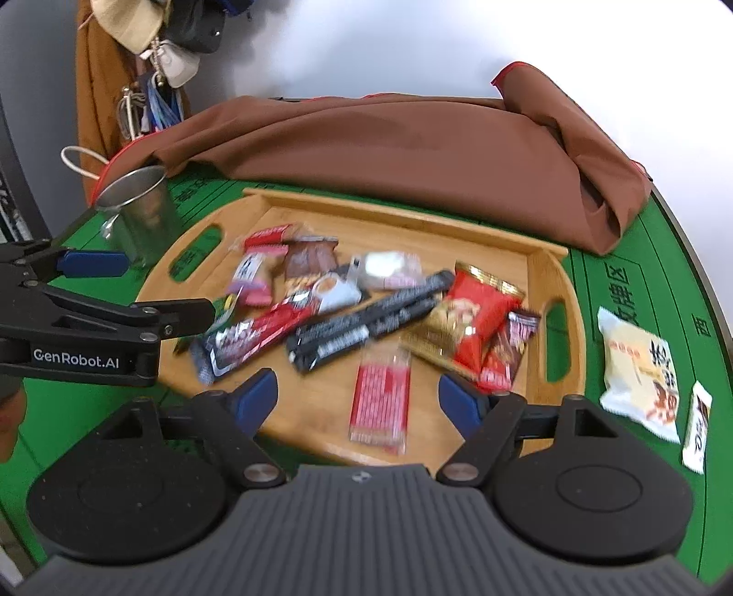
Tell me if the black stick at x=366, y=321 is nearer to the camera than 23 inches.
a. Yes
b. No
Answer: a
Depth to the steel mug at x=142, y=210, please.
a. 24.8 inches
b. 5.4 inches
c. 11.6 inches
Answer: c
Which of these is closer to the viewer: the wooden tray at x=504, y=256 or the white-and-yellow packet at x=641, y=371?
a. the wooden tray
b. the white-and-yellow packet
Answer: b
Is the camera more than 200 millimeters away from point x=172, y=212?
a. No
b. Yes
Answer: b
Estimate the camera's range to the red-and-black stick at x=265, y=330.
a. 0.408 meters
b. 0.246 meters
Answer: b
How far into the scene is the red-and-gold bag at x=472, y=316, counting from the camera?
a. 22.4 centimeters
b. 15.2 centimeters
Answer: a
